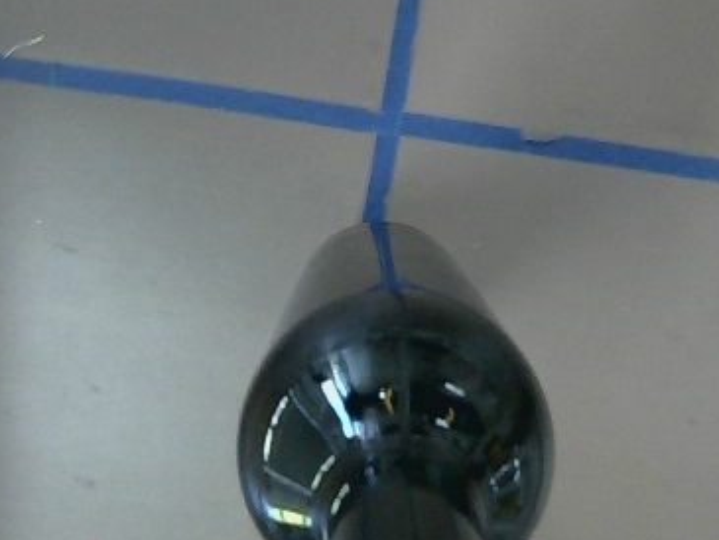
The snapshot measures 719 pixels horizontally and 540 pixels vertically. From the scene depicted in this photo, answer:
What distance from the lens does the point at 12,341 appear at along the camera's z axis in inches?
15.86

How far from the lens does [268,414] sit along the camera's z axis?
0.645ft

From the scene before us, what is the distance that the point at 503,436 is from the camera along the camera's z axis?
18.9 centimetres

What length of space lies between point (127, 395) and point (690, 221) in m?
0.255

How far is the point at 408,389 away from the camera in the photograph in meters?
0.185

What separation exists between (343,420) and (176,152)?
0.227m

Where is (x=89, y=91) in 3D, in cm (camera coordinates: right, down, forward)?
(-11.3, -7.5, 37.9)

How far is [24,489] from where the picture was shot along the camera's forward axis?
417 mm

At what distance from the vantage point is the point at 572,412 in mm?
403

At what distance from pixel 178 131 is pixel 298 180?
0.179 ft

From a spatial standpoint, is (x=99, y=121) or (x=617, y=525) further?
(x=617, y=525)

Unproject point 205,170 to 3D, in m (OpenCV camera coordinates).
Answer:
(-0.065, -0.042, 0.385)

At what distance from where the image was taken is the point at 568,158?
0.380m

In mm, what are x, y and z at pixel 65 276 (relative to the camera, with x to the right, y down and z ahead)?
(-128, 3, 396)

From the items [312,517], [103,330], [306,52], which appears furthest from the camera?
[103,330]

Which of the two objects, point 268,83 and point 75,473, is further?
point 75,473

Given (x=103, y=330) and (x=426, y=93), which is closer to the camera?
(x=426, y=93)

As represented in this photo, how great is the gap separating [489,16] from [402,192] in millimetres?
79

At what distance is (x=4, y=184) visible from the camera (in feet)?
1.275

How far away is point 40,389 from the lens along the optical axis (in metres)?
0.407

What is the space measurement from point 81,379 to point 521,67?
0.233m

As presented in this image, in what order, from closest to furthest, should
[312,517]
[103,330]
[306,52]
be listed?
[312,517] < [306,52] < [103,330]

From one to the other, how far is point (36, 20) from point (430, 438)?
281 mm
